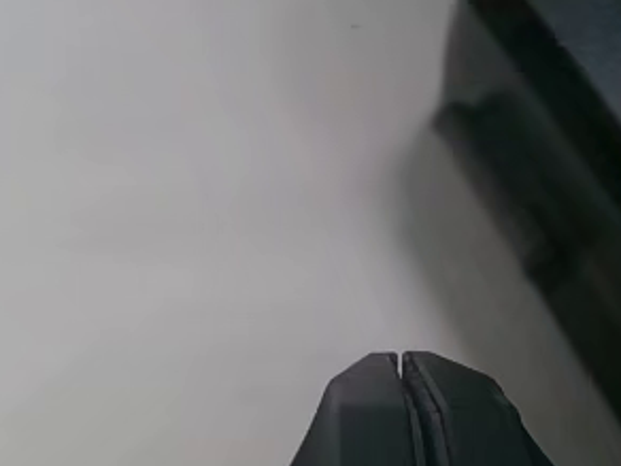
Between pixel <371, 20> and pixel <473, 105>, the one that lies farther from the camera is pixel <371, 20>.
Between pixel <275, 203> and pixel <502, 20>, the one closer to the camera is pixel <502, 20>.
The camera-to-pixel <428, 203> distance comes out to 12cm.
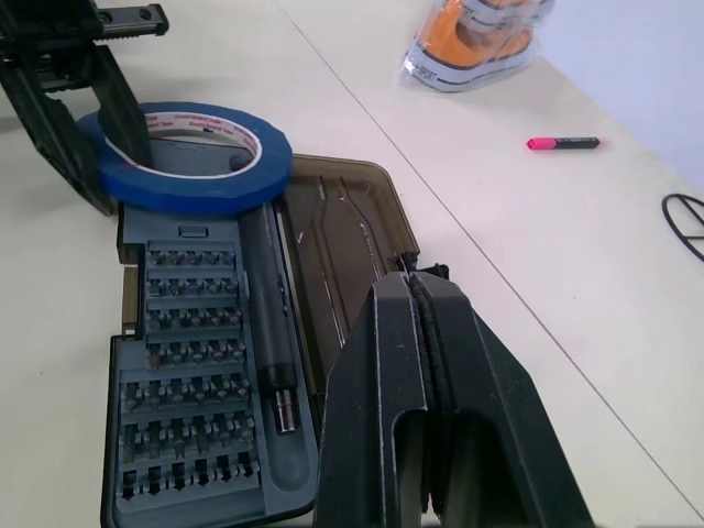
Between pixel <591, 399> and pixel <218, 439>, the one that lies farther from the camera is pixel <591, 399>.
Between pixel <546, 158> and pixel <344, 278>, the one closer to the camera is pixel <344, 278>.
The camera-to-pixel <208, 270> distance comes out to 21cm.
